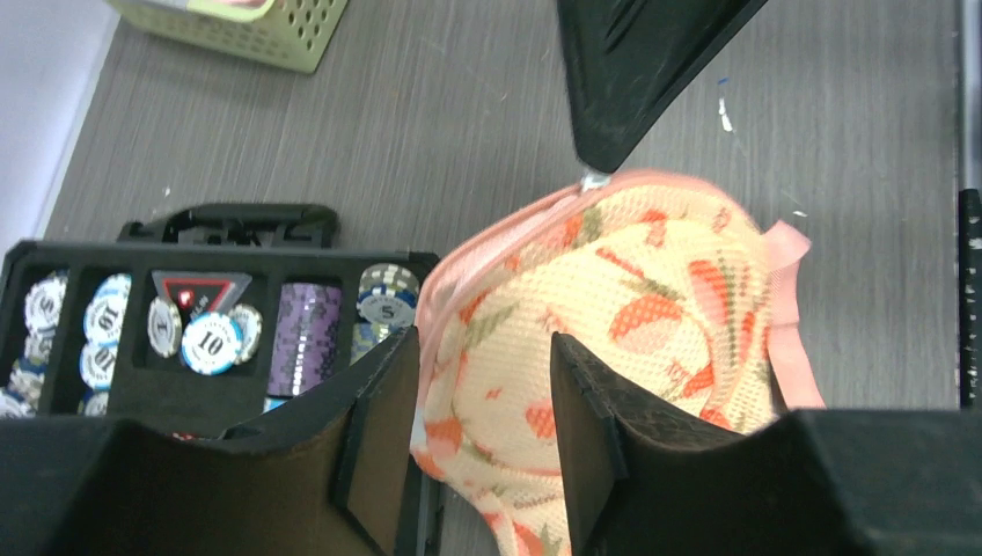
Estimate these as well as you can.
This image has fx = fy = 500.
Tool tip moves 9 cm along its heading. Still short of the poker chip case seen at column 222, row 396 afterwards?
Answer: No.
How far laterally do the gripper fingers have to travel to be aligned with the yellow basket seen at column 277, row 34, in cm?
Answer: Left by 15.8 cm.
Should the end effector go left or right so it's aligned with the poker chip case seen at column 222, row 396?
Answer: Left.
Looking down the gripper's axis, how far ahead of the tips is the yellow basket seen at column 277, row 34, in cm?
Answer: 30.1 cm.
